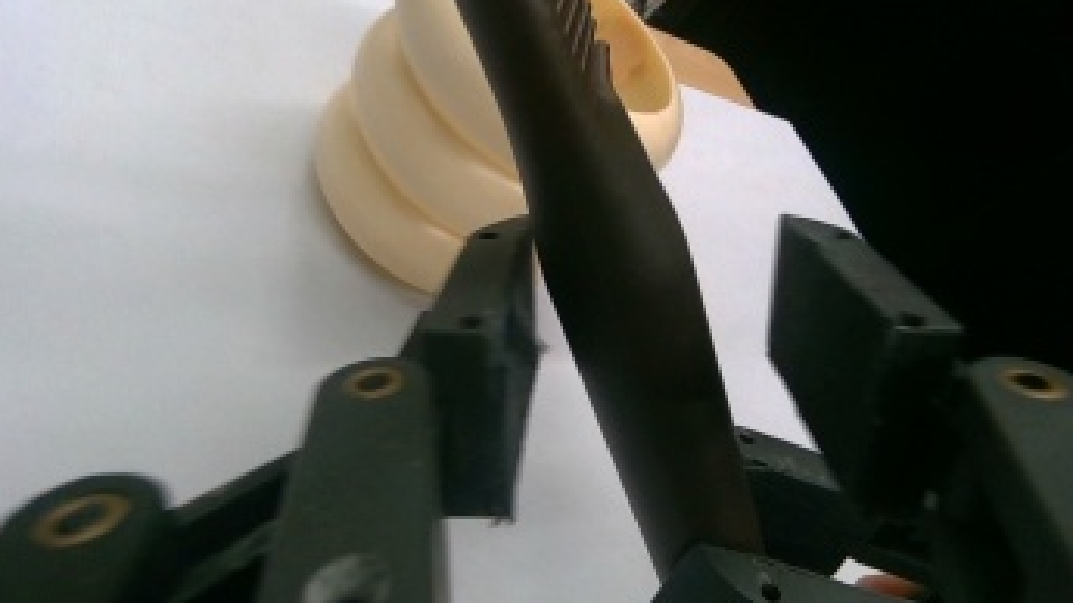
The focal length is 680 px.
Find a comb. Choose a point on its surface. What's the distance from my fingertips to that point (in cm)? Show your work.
Where the fingertips would meet: at (648, 276), depth ≈ 11.2 cm
Comb: at (608, 234), depth ≈ 8.6 cm
Ahead = object depth - fingertip depth = 8.6 - 11.2 = -2.6 cm
Right of the fingertips ≈ -0.7 cm
Down from the fingertips ≈ -0.6 cm
Distance = √(ahead² + right² + down²) = √((-2.6)² + (-0.7)² + (-0.6)²) = 2.8 cm
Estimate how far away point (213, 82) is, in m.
0.24
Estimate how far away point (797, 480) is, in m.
0.13
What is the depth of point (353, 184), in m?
0.22
